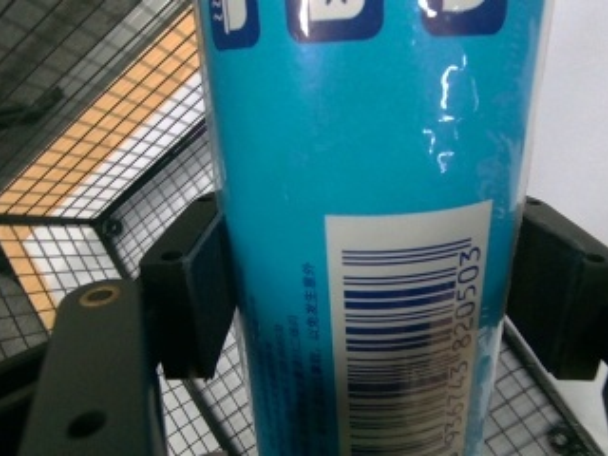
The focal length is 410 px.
Prompt: Find the real distance, not the image one, between point column 483, row 247 and point column 388, row 187. Roughly is fine. Reply in plain English.
Response: My estimate is 1 inch.

Prompt: How far off is point column 297, row 209 from whoever took this picture? Roughly is fine. Reply in plain English.
Response: Looks like 3 inches.

Prompt: In terms of depth, which comes first from the camera: point column 54, row 236 or point column 388, row 187? Reply in plain English.
Response: Point column 388, row 187 is closer to the camera.

Prompt: Please determine how far apart point column 496, row 219 and point column 335, row 204 are. Roughly is fine. Reply in plain English.
Response: They're about 1 inch apart.

Prompt: What's the range from the camera to point column 496, row 219? Roughly is fine. Reply in plain English.
Response: Maybe 3 inches.

